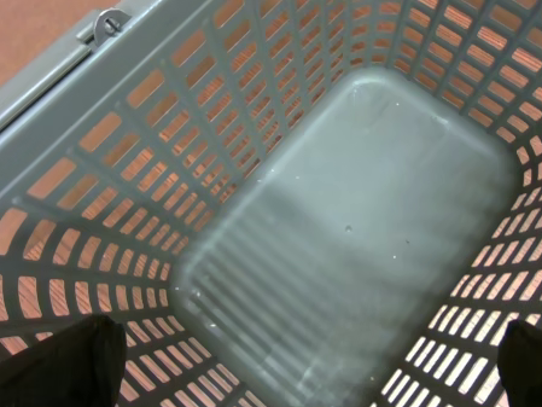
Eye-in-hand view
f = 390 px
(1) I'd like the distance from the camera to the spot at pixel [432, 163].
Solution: 37.6 centimeters.
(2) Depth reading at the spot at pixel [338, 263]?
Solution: 36.4 centimeters.
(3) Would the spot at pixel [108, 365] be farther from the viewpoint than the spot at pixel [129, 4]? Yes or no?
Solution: No.
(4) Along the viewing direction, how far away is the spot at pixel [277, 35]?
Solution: 26.6 centimeters.
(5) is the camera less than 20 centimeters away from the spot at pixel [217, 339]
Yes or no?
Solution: No.
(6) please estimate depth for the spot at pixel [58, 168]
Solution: 20.1 centimeters.
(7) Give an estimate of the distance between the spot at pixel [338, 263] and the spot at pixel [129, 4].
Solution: 26.7 centimeters.
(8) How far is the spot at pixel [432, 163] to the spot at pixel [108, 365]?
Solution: 35.3 centimeters.
